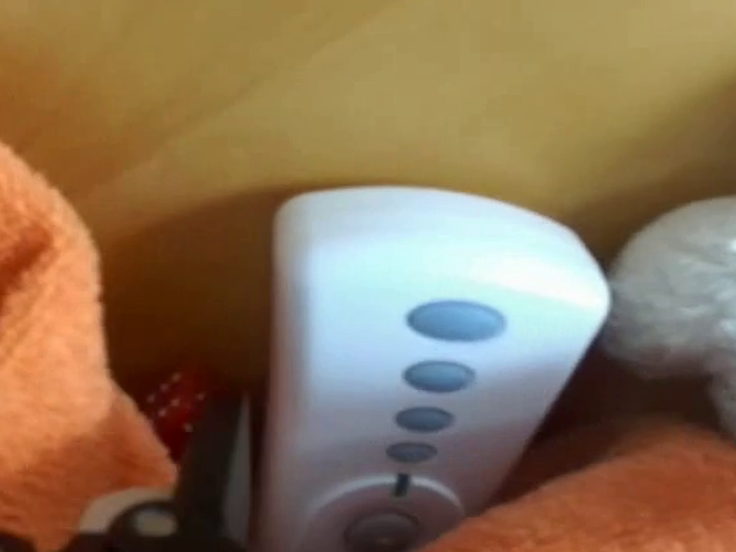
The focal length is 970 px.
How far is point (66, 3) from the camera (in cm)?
15.2
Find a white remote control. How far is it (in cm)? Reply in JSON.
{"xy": [444, 294], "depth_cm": 16.1}
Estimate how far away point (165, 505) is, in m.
0.118
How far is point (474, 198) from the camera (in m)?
0.181
